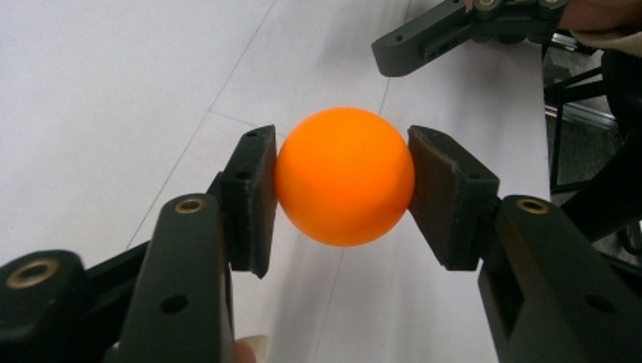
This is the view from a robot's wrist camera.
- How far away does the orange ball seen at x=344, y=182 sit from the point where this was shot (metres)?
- 0.076 metres
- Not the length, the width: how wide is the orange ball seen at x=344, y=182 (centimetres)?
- 3.6 centimetres
